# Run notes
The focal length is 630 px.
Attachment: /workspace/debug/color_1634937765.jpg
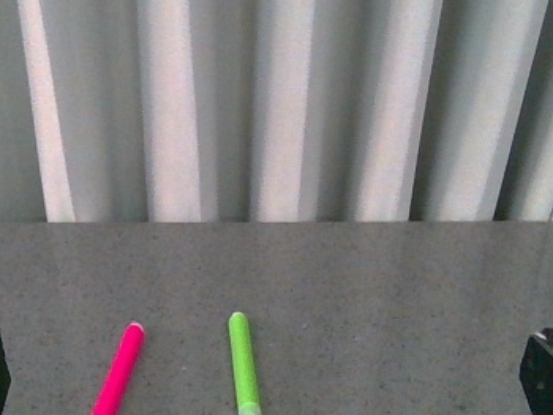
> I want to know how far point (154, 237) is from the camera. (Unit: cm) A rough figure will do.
64 cm
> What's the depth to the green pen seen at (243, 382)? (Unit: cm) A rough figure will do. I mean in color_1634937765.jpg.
45 cm
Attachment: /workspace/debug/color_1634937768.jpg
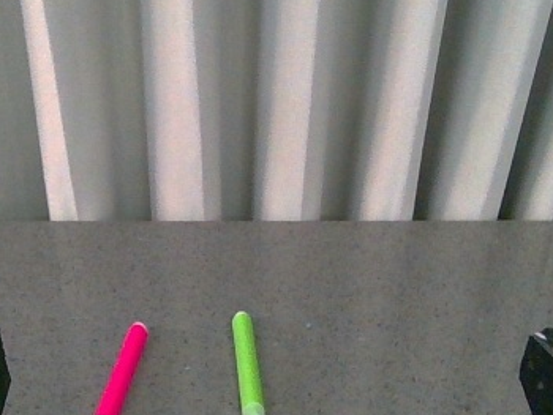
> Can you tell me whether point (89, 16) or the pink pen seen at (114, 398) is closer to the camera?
the pink pen seen at (114, 398)
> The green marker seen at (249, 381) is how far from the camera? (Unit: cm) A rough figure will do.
45 cm
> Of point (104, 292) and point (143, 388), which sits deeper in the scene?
point (104, 292)
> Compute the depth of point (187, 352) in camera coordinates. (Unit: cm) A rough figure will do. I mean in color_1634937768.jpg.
49 cm
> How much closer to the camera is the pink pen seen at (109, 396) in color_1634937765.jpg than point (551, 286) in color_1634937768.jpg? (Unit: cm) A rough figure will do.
17 cm
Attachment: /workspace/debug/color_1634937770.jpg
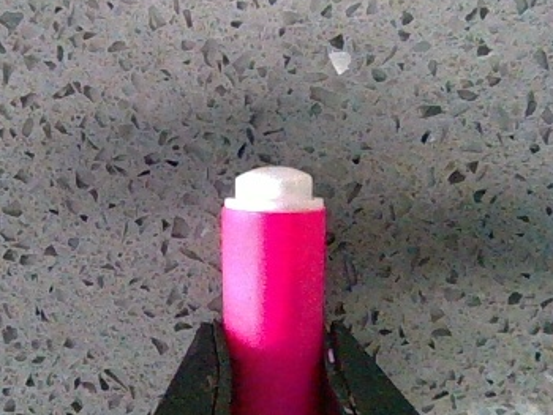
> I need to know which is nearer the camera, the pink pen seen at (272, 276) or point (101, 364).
the pink pen seen at (272, 276)
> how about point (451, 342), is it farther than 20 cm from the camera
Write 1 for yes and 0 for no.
0
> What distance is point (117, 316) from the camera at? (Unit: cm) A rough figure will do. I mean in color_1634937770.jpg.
11 cm
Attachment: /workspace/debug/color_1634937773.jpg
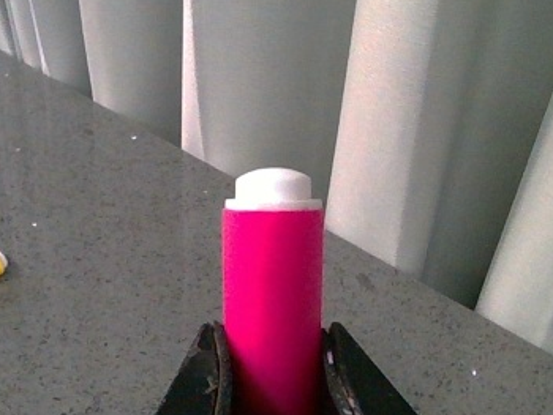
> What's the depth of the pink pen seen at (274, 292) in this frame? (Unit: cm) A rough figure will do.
9 cm
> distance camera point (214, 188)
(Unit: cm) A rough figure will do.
48 cm
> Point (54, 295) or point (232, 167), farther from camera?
point (232, 167)
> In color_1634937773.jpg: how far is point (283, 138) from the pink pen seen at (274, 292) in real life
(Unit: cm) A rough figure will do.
39 cm
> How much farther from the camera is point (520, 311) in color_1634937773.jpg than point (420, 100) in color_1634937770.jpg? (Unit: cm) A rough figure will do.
28 cm
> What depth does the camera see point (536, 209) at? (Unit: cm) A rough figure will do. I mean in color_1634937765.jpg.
71 cm
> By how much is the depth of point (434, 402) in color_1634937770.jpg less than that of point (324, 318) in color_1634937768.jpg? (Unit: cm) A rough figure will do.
42 cm
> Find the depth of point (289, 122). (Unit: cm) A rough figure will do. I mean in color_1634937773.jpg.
46 cm
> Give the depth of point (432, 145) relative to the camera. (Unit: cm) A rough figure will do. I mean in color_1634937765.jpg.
68 cm
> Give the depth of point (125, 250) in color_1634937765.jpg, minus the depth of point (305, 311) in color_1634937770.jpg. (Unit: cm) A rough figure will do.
53 cm
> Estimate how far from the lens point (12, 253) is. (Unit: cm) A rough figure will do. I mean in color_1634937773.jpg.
40 cm
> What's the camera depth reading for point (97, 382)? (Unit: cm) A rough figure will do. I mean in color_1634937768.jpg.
45 cm
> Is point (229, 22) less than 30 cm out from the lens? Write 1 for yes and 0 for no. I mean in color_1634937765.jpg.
0
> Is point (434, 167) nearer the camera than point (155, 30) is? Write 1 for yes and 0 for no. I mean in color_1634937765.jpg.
0
